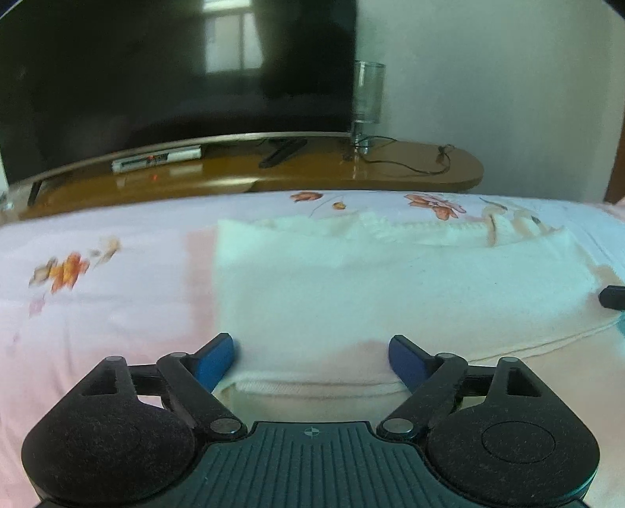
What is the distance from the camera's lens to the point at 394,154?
82.1cm

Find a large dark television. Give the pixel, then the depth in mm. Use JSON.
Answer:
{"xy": [174, 77], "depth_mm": 576}

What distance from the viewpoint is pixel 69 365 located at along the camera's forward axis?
12.7 centimetres

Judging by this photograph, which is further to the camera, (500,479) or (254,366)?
(254,366)

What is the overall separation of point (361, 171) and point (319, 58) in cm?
30.9

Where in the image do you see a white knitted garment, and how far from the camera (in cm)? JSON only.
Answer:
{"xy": [391, 282], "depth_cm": 20.6}

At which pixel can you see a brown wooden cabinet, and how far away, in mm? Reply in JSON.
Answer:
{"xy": [391, 167], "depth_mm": 714}

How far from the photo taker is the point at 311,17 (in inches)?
21.27

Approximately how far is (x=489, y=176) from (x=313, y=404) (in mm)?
1301

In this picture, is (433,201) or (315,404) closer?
(315,404)

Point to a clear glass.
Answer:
(367,97)

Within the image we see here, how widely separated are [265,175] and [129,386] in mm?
606

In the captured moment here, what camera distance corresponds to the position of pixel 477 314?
7.09 inches

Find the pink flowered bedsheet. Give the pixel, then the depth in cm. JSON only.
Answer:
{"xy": [96, 313], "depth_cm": 16.5}

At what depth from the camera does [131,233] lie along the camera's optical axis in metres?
0.253

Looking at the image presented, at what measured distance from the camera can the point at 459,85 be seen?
34.58 inches

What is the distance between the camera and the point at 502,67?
818mm

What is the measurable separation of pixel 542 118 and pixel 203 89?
4.510ft

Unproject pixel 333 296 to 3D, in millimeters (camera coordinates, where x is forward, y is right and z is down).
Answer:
(193, 14, 28)

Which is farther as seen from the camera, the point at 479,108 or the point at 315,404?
the point at 479,108

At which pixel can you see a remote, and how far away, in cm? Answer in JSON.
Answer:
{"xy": [281, 152], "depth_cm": 71.7}

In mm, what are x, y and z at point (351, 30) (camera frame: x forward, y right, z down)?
(568, 96, -554)

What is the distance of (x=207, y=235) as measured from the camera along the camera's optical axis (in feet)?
0.823
